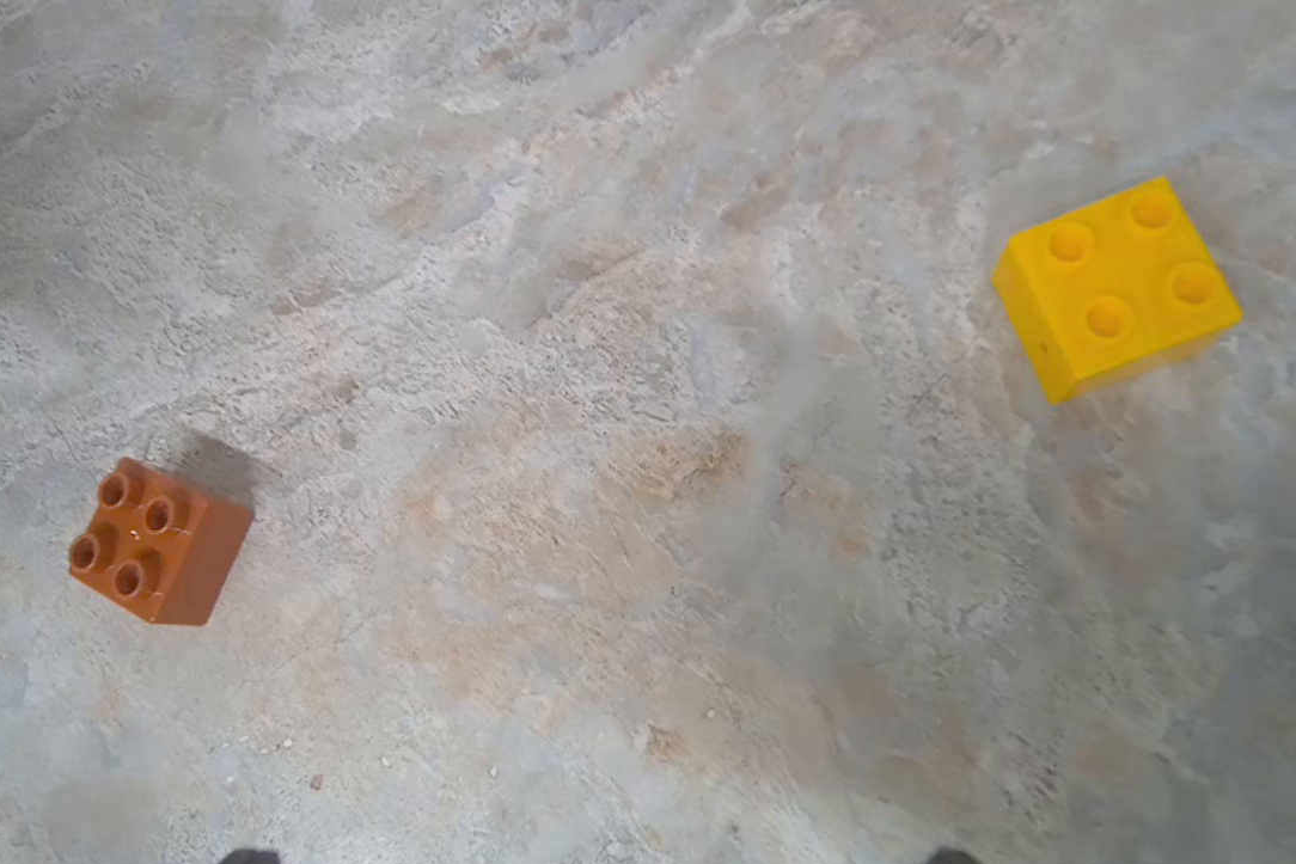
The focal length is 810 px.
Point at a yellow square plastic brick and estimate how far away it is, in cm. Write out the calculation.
Position in the image: (1108, 280)
Opposite edges: (1082, 208), (1147, 369)
Apparent size = √((1147 - 1082)² + (369 - 208)²) = 174 px
Real size ≈ 3.3 cm
Depth = focal length × real size / apparent size = 810 × 3.3 / 174 = 15.4 cm
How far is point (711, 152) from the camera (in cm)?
21.4
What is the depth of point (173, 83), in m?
0.274
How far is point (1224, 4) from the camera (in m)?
0.189
